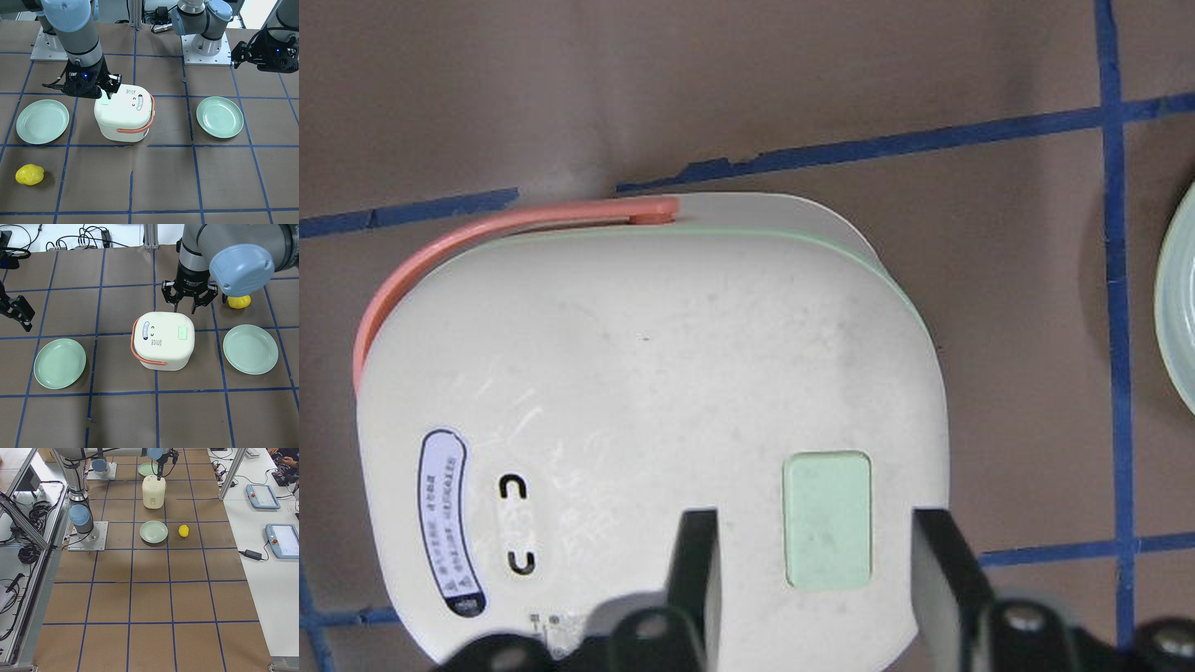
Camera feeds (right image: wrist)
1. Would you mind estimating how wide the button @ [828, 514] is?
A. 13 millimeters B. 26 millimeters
B.
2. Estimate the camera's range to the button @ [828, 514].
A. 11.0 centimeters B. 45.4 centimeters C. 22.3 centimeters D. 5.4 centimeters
C.
